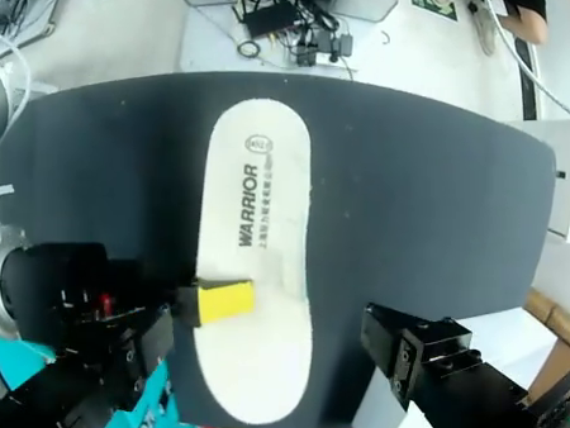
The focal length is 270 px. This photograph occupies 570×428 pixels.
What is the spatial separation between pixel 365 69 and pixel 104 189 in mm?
974

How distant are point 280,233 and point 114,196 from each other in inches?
11.53

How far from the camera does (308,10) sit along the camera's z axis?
831 millimetres

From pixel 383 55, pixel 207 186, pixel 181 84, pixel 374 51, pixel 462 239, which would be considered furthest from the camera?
pixel 383 55

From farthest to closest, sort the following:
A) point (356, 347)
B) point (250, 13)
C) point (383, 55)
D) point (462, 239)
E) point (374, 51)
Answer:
point (383, 55) > point (374, 51) > point (250, 13) > point (356, 347) > point (462, 239)

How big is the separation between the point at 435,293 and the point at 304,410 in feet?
1.119

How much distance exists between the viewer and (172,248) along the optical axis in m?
0.350

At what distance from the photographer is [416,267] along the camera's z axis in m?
0.370

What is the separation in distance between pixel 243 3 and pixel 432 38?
906mm

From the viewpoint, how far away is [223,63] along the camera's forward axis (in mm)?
886

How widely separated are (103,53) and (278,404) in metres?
1.464

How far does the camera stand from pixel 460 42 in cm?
96.4

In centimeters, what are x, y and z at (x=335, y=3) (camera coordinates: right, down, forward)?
(19.9, -78.5, 75.5)

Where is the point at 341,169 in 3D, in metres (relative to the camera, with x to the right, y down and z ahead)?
(0.073, -0.058, 0.336)

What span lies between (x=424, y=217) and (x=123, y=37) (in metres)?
1.387

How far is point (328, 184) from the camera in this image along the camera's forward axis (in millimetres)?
339

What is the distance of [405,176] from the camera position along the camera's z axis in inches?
13.39

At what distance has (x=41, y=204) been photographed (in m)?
0.325

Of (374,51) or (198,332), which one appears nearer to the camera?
(198,332)

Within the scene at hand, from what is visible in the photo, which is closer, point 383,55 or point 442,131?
point 442,131

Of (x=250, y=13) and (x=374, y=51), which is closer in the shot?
(x=250, y=13)

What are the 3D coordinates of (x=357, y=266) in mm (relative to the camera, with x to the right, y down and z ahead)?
(104, 74, 365)

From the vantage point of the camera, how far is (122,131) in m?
0.312
